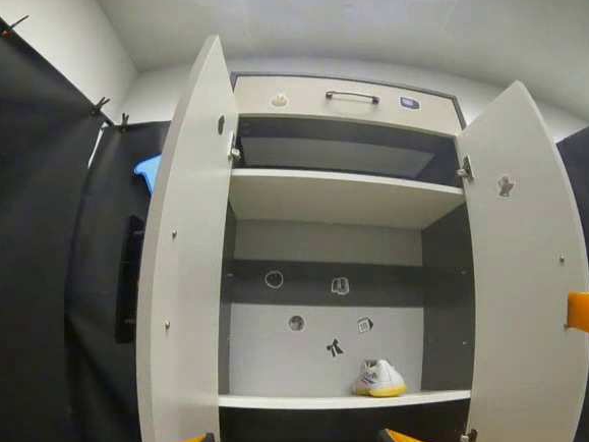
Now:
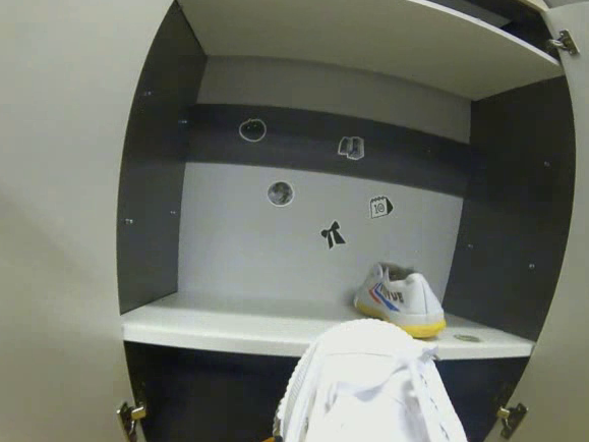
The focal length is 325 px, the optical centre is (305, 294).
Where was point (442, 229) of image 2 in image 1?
[411, 333]
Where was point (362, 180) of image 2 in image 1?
[350, 308]
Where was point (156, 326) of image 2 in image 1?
[233, 399]
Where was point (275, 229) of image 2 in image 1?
[295, 348]
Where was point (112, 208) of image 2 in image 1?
[214, 332]
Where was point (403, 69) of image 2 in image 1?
[368, 223]
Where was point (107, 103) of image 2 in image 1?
[212, 277]
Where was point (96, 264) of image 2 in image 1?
[210, 361]
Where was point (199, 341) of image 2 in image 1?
[262, 407]
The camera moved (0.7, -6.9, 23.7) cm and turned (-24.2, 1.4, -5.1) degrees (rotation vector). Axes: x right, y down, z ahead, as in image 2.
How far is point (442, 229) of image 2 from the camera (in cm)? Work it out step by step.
In image 1: (411, 333)
Lens distortion: too large to triangulate
Depth ≈ 55.2 cm
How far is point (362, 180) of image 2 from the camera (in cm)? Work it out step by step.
In image 1: (350, 308)
Lens distortion: too large to triangulate
Depth ≈ 50.4 cm
